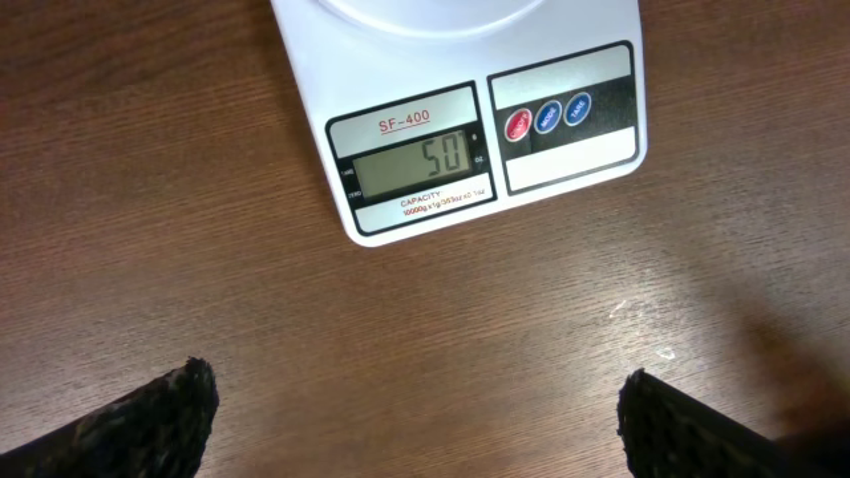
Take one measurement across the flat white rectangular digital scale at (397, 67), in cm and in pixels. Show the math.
Actual span ≈ 15.6 cm
Opposite edges: (310, 123), (646, 123)
Span in pixels = 646 - 310 = 336 px
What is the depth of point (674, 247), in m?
0.239
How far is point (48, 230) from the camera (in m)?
0.203
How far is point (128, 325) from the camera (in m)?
0.217
